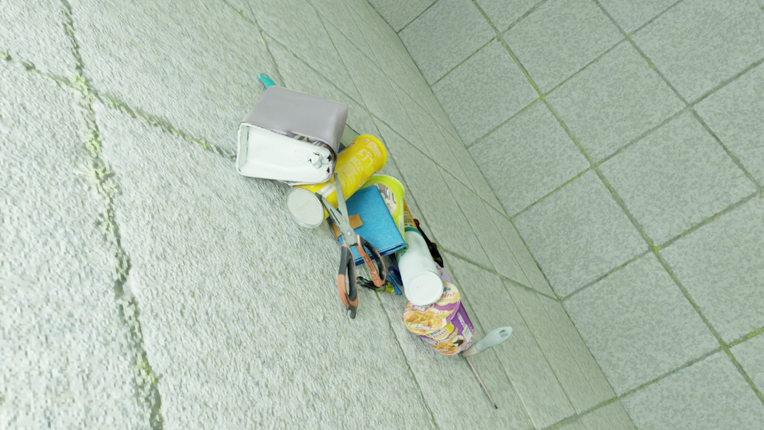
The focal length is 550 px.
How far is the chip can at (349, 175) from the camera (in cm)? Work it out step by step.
Edges: (294, 220), (380, 141)
True size across the line of sight ≈ 19.2 cm
Apparent size = √((380 - 294)² + (220 - 141)²) = 117 px
Depth = focal length × true size / apparent size = 550 × 19.2 / 117 = 90.3 cm
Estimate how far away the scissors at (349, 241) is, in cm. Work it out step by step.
Edges: (333, 176), (358, 303)
True size across the line of sight ≈ 19.8 cm
Apparent size = √((358 - 333)² + (303 - 176)²) = 129 px
Depth = focal length × true size / apparent size = 550 × 19.8 / 129 = 84.4 cm
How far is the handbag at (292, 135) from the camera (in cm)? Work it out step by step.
Edges: (239, 125), (338, 151)
True size across the line of sight ≈ 16.0 cm
Apparent size = √((338 - 239)² + (151 - 125)²) = 102 px
Depth = focal length × true size / apparent size = 550 × 16.0 / 102 = 86.3 cm
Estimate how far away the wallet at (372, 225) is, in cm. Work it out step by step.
Edges: (361, 189), (383, 256)
True size across the line of sight ≈ 12.2 cm
Apparent size = √((383 - 361)² + (256 - 189)²) = 71 px
Depth = focal length × true size / apparent size = 550 × 12.2 / 71 = 94.5 cm
